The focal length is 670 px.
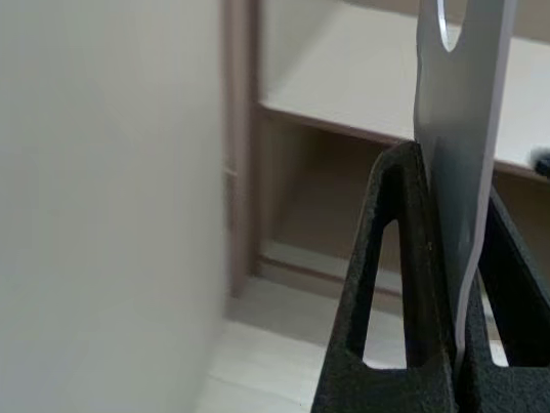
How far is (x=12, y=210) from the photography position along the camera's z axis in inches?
20.85

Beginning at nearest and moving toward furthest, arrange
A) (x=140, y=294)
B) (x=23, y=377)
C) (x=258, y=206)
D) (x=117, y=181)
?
(x=23, y=377), (x=117, y=181), (x=140, y=294), (x=258, y=206)

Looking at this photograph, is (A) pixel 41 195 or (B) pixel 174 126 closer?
(A) pixel 41 195

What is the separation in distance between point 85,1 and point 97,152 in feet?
0.46

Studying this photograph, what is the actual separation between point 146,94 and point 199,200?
283mm

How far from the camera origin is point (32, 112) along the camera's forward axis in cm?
53.3

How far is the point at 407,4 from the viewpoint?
1.34 meters

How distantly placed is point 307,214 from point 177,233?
525 millimetres

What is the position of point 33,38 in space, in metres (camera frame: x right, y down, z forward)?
(-0.175, -0.123, 0.517)

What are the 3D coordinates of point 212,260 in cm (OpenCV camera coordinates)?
(-10.1, 9.0, 114.2)

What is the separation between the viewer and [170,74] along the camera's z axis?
2.632ft

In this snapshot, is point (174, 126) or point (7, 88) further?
point (174, 126)

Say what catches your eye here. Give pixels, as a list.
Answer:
- sign [474, 21]

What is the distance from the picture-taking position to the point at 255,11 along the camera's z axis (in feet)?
3.18

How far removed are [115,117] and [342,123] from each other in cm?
47.4

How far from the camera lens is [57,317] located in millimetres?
625

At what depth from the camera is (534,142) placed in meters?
1.00

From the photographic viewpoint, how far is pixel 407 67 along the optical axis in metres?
1.22
